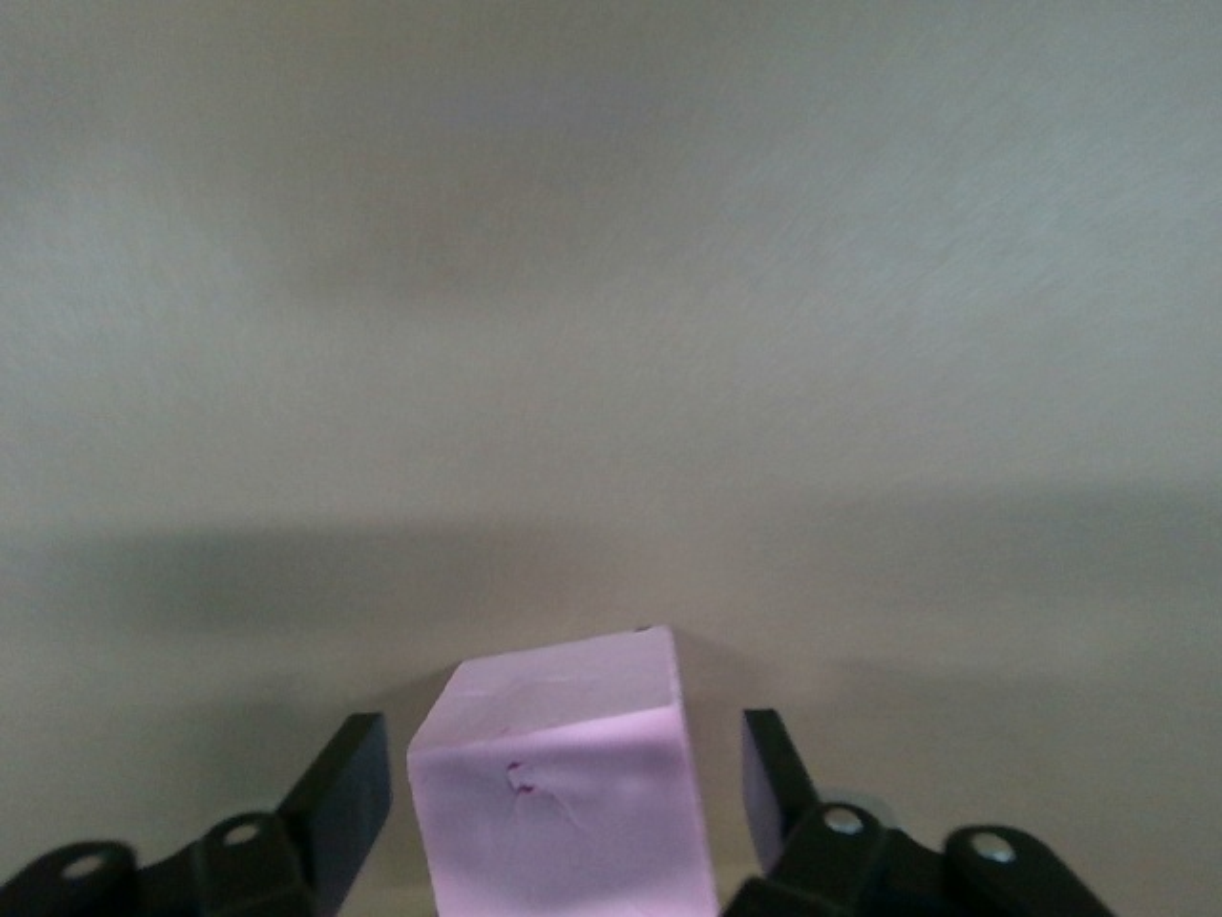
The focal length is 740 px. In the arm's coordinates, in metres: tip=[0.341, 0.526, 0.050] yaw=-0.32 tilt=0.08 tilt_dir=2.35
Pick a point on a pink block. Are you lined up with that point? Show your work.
Pink block: at (564, 786)
Where the gripper would land: (566, 730)
Error right in the image ≈ 0.000 m
Error up in the image ≈ -0.013 m
Image right, in the arm's axes = (cos(yaw), sin(yaw)) = (cos(-0.32), sin(-0.32)) = (0.949, -0.315)
Image up, in the arm's axes = (-sin(yaw), cos(yaw)) = (0.315, 0.949)
Move = error right · image right + error up · image up = 0.000 · (0.949, -0.315) + (-0.013) · (0.315, 0.949) = (-0.004, -0.012) m
New position = tip + move = (0.341, 0.526) + (-0.004, -0.012) = (0.337, 0.514) m
Length of the move = √((-0.004)² + (-0.012)²) = 0.013 m
Lined up (within 0.02 m)? 0.013 < 0.02, so yes
